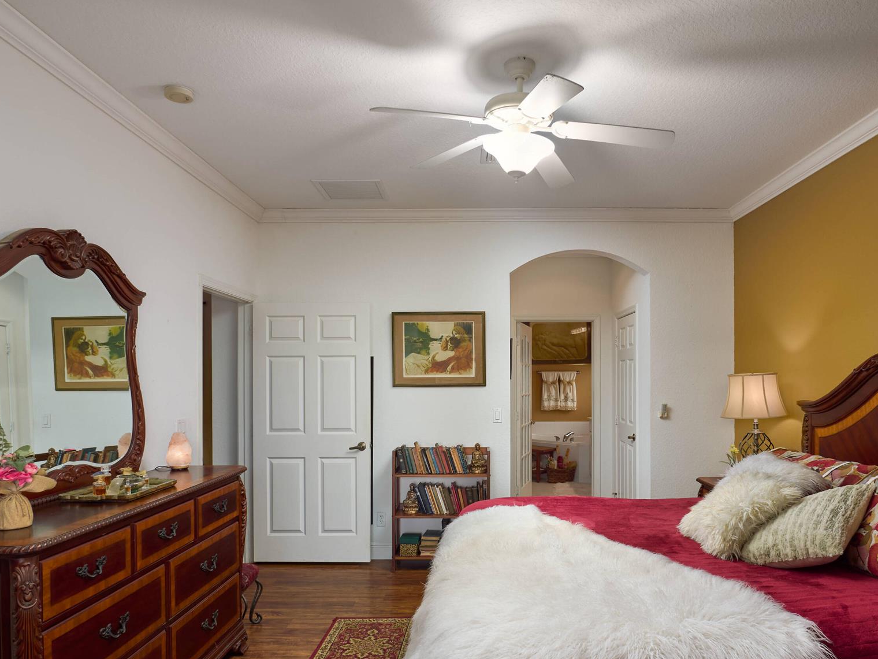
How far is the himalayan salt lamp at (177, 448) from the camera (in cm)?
317.0
